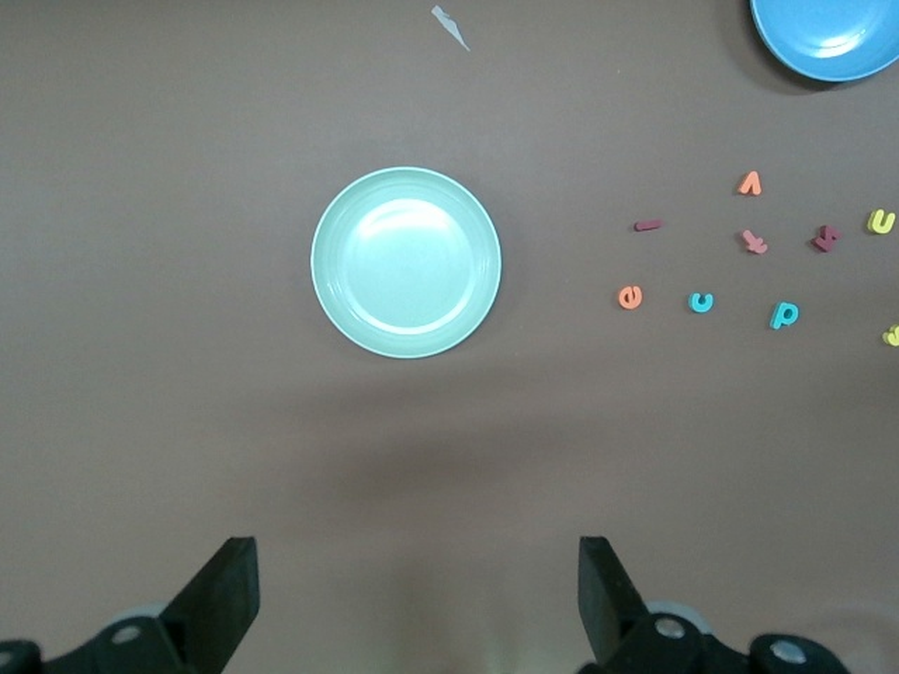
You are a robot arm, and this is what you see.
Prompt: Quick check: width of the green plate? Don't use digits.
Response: Twenty centimetres

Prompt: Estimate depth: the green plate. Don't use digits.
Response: Fifty-nine centimetres

